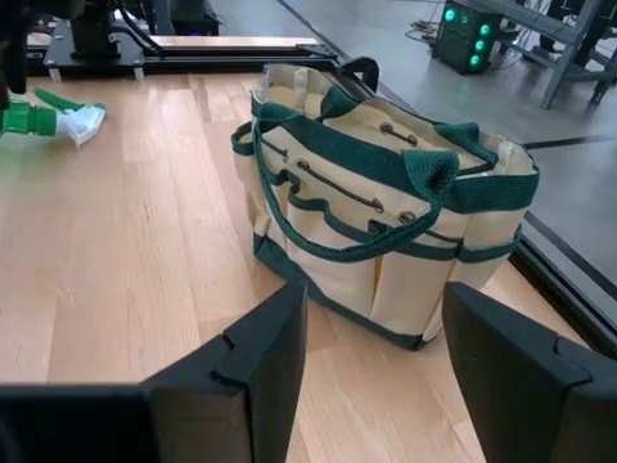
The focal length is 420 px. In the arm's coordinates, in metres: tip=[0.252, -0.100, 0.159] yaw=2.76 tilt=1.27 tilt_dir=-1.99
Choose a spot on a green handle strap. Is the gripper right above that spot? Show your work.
Green handle strap: pixel (429, 166)
Spot straight below the gripper: below the picture
Gap right in the picture ≈ 0.034 m
Gap up in the picture ≈ 0.106 m
Picture right, in the arm's axes = (cos(yaw), sin(yaw)) = (cos(2.76), sin(2.76)) = (-0.928, 0.372)
Picture up, in the arm's axes = (-sin(yaw), cos(yaw)) = (-0.372, -0.928)
Move = gap right · picture right + gap up · picture up = 0.034 · (-0.928, 0.372) + 0.106 · (-0.372, -0.928) = (-0.071, -0.086) m
New position = tip + move = (0.252, -0.100) + (-0.071, -0.086) = (0.181, -0.186) m
Length of the move = √((-0.071)² + (-0.086)²) = 0.112 m
Lined up (within 0.02 m)? 0.112 ≥ 0.02, so no
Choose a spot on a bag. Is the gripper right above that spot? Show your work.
Bag: pixel (390, 193)
Spot straight below the gripper: below the picture
Gap right in the picture ≈ 0.020 m
Gap up in the picture ≈ 0.119 m
Picture right, in the arm's axes = (cos(yaw), sin(yaw)) = (cos(2.76), sin(2.76)) = (-0.928, 0.372)
Picture up, in the arm's axes = (-sin(yaw), cos(yaw)) = (-0.372, -0.928)
Move = gap right · picture right + gap up · picture up = 0.020 · (-0.928, 0.372) + 0.119 · (-0.372, -0.928) = (-0.063, -0.103) m
New position = tip + move = (0.252, -0.100) + (-0.063, -0.103) = (0.189, -0.203) m
Length of the move = √((-0.063)² + (-0.103)²) = 0.121 m
Lined up (within 0.02 m)? 0.121 ≥ 0.02, so no
